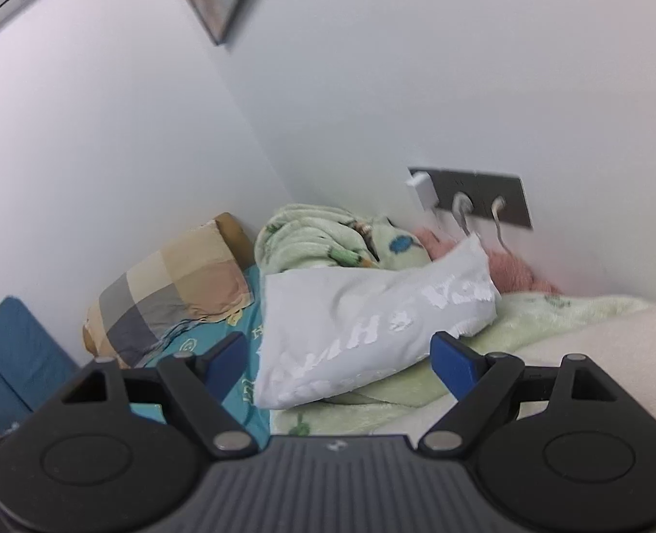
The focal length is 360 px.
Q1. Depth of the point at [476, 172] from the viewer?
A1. Approximately 50.5 centimetres

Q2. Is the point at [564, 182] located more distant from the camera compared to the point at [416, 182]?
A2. No

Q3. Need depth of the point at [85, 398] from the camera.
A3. Approximately 6.8 centimetres

